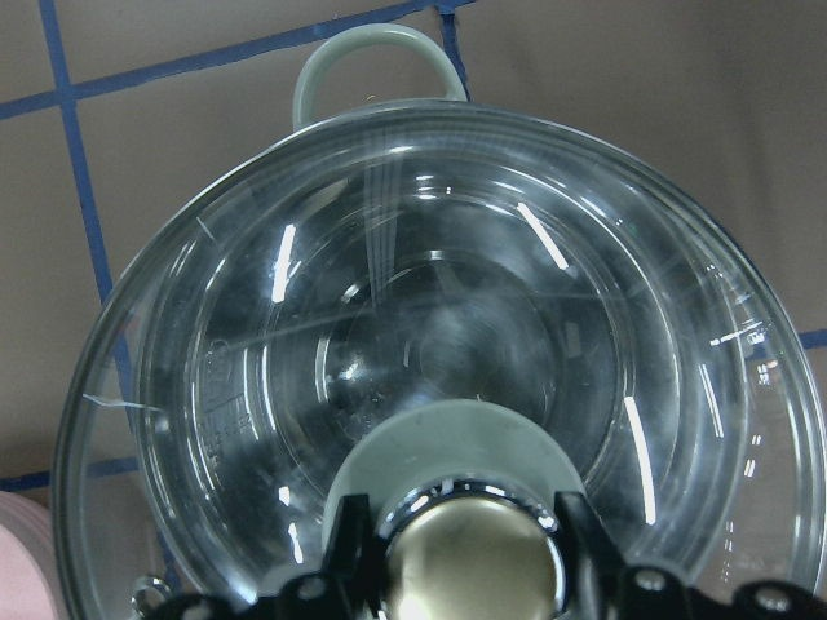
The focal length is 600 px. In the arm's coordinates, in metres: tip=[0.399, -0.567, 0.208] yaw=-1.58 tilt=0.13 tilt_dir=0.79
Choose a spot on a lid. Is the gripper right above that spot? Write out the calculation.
Lid: at (411, 255)
Going straight down, the gripper lands at: (461, 530)
Gap right in the picture ≈ -0.024 m
Gap up in the picture ≈ 0.083 m
Picture right, in the arm's axes = (cos(yaw), sin(yaw)) = (cos(-1.58), sin(-1.58)) = (-0.009, -1.000)
Picture up, in the arm's axes = (-sin(yaw), cos(yaw)) = (1.000, -0.009)
Move = gap right × picture right + gap up × picture up = -0.024 × (-0.009, -1.000) + 0.083 × (1.000, -0.009) = (0.083, 0.023) m
Target = tip + move = (0.399, -0.567) + (0.083, 0.023) = (0.482, -0.544) m
Distance to move = √(0.083² + 0.023²) = 0.086 m
Lined up (within 0.02 m)? 0.086 ≥ 0.02, so no
